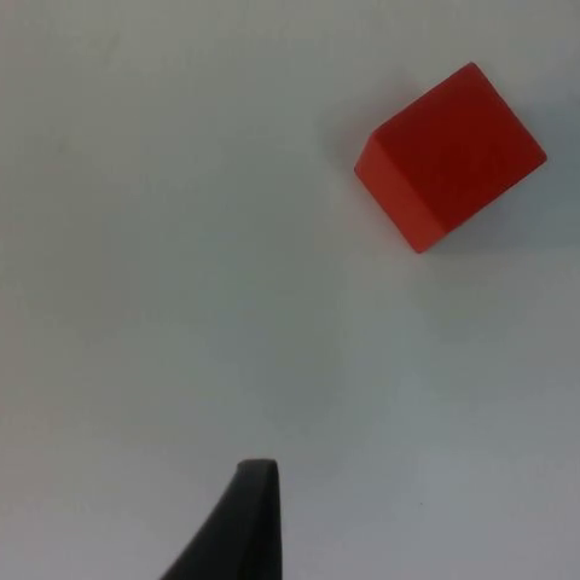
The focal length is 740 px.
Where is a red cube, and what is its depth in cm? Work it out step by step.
Pixel: (448, 154)
Endpoints: (381, 205), (510, 109)
Apparent size = √((510 - 381)² + (205 - 109)²) = 161 px
Actual size ≈ 6.4 cm
Depth = focal length · actual size / apparent size = 740 · 6.4 / 161 = 29.4 cm
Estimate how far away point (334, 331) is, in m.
0.318
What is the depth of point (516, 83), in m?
0.339
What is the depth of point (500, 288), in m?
0.326
